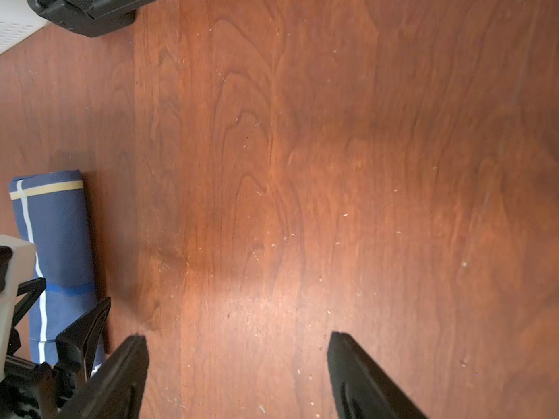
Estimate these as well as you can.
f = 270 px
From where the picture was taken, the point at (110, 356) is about 0.076 m away.
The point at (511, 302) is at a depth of 0.156 m.
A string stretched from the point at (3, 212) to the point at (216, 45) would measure 0.459 m.
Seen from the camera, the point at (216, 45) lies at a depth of 0.200 m.
